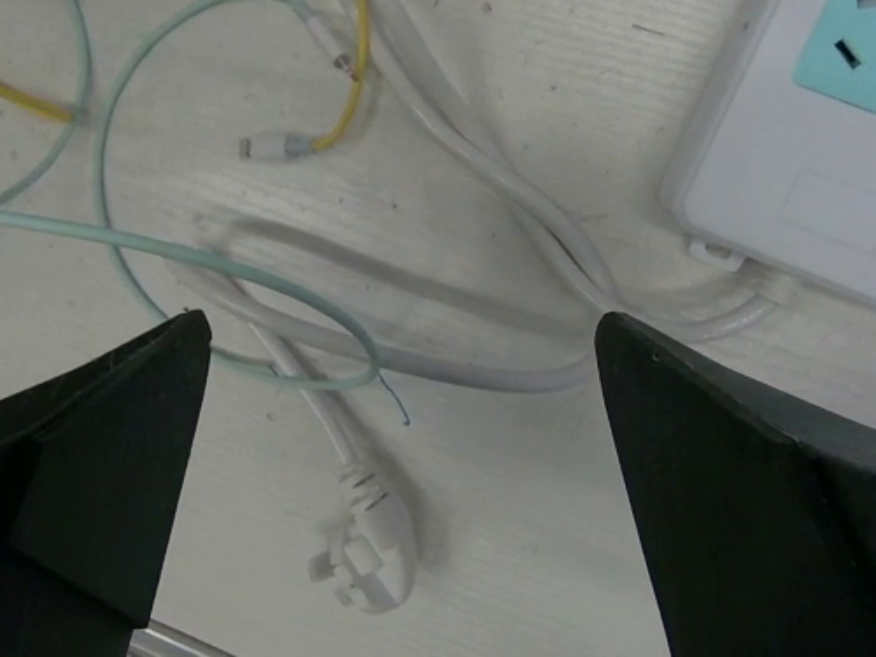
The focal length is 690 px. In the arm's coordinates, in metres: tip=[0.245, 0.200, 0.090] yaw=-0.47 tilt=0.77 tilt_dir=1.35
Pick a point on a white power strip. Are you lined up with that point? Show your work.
White power strip: pixel (812, 167)
Where the gripper would land if it went straight down: (462, 268)
Gap right in the image ≈ 0.094 m
Gap up in the image ≈ 0.034 m
Image right, in the arm's axes = (cos(yaw), sin(yaw)) = (cos(-0.47), sin(-0.47)) = (0.892, -0.453)
Image up, in the arm's axes = (-sin(yaw), cos(yaw)) = (0.453, 0.892)
Move = gap right × image right + gap up × image up = 0.094 × (0.892, -0.453) + 0.034 × (0.453, 0.892) = (0.099, -0.012) m
Goal = tip + move = (0.245, 0.200) + (0.099, -0.012) = (0.344, 0.188) m
Distance to move = √(0.099² + (-0.012)²) = 0.100 m
Lined up (within 0.02 m)? 0.100 ≥ 0.02, so no
